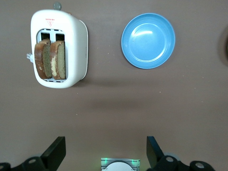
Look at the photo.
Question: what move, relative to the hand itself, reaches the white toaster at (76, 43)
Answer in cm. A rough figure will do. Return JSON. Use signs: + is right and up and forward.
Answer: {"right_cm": -10, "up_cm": 17, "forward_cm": 25}

